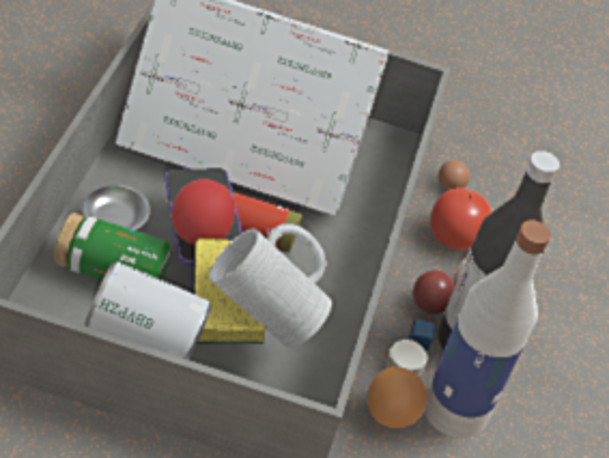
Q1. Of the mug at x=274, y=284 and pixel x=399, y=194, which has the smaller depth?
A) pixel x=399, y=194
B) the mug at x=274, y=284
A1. B) the mug at x=274, y=284

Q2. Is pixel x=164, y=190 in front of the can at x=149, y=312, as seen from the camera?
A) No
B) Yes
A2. A) No

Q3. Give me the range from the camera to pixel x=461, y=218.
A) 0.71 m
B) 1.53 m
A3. B) 1.53 m

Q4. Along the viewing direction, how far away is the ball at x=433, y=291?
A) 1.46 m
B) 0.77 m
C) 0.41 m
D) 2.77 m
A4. A) 1.46 m

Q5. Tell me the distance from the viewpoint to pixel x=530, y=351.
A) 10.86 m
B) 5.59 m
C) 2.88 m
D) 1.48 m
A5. D) 1.48 m

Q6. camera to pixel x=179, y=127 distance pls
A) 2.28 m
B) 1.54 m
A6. B) 1.54 m

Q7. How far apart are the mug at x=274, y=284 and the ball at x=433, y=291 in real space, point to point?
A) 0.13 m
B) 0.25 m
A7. B) 0.25 m

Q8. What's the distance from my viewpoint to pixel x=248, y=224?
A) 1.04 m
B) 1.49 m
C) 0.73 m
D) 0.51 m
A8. B) 1.49 m

